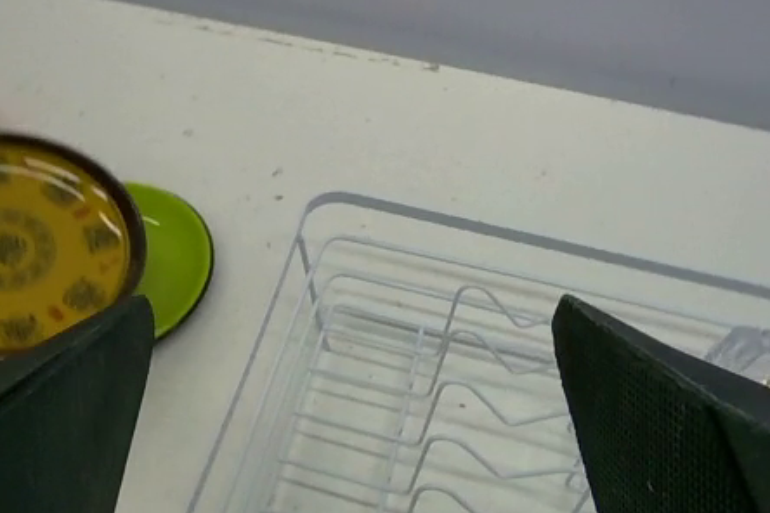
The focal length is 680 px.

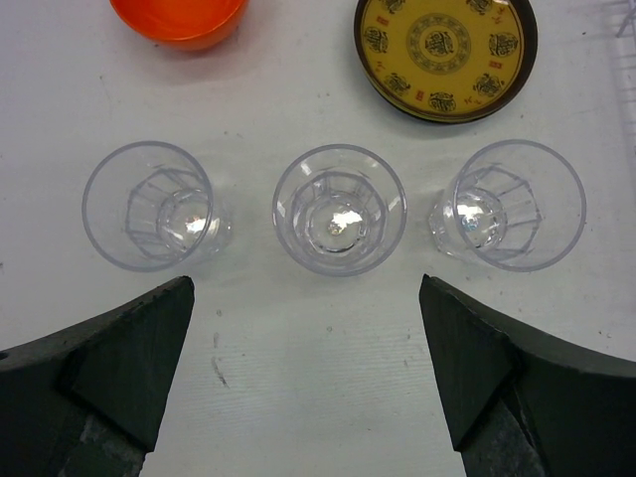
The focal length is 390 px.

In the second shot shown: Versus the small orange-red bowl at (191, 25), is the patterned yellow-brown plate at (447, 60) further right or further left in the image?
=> right
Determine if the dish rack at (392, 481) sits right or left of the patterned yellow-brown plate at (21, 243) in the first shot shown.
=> right
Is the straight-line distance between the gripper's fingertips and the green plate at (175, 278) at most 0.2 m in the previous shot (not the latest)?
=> no
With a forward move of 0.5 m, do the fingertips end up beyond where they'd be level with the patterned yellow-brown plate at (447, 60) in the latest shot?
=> yes
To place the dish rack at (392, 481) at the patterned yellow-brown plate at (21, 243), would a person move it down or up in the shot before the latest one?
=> up
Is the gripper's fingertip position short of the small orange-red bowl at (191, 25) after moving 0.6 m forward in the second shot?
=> no
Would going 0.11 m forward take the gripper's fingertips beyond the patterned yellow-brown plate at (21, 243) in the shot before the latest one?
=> no
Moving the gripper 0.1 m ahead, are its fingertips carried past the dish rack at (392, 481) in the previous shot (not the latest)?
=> yes
